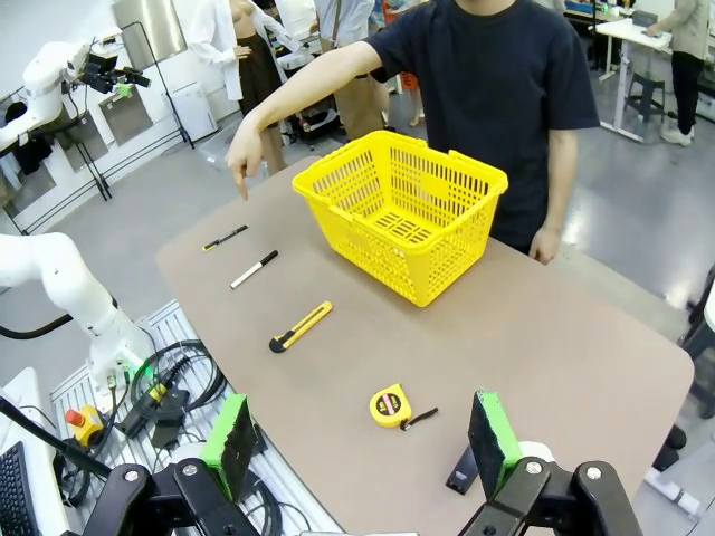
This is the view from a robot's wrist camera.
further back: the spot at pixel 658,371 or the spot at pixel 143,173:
The spot at pixel 143,173
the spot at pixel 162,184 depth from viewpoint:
3.41 m
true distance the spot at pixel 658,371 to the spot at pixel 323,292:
0.66 m
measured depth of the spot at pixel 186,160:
3.67 m
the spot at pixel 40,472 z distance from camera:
0.68 m
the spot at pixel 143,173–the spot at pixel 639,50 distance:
4.97 m
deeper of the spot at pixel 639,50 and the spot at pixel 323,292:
The spot at pixel 639,50
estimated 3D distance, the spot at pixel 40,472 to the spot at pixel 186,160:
3.54 m
